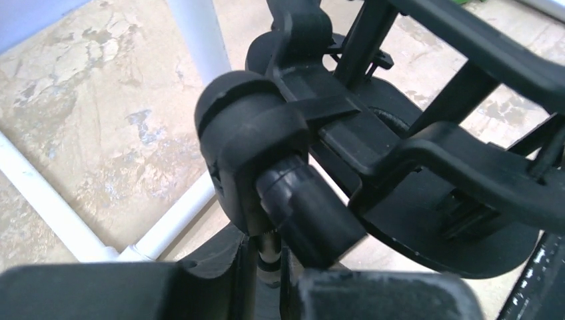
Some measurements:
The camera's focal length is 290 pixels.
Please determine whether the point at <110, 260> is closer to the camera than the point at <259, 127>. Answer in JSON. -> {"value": false}
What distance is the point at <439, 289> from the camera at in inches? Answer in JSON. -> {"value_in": 1.3}
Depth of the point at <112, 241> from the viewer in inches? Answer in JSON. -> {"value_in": 12.3}
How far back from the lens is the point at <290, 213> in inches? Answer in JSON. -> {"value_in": 2.6}
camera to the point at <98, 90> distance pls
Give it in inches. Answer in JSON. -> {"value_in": 15.5}
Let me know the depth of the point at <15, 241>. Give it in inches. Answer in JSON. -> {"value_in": 12.3}
